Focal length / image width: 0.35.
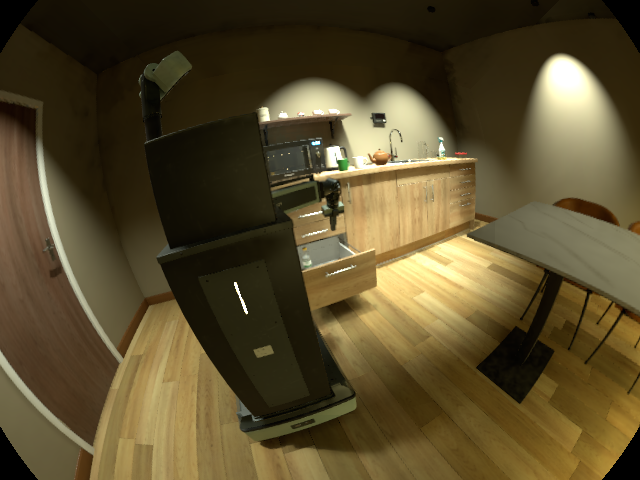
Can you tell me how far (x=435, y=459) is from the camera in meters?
0.479

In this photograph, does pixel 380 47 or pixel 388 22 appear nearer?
pixel 388 22

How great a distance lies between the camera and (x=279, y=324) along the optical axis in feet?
1.629

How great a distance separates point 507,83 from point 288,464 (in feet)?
12.441

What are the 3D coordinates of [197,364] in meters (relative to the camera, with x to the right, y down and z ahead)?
(-0.798, 0.811, 1.145)

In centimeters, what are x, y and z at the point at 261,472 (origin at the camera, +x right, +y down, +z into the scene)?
(-23.9, 95.0, 53.1)

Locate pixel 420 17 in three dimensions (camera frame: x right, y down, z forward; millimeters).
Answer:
(1081, -2393, 1357)

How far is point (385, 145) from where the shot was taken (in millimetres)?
2294

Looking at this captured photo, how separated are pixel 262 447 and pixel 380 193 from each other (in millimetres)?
1865

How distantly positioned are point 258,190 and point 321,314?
4.208 feet

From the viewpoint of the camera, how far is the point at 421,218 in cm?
200.8

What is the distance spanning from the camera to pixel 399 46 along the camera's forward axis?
1956 mm

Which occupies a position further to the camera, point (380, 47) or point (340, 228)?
point (380, 47)

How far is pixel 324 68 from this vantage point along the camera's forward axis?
5.954ft

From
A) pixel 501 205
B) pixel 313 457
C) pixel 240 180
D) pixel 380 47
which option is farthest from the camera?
pixel 501 205

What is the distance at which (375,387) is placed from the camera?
0.907m

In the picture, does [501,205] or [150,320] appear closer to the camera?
[150,320]

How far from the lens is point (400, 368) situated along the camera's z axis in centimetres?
98.1

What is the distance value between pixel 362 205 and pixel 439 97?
88.51 inches

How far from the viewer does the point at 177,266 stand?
38.1 centimetres

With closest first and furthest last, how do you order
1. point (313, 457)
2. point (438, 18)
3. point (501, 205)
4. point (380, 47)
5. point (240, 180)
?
point (240, 180), point (313, 457), point (438, 18), point (380, 47), point (501, 205)

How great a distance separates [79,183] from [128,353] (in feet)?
4.743

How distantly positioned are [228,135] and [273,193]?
402mm
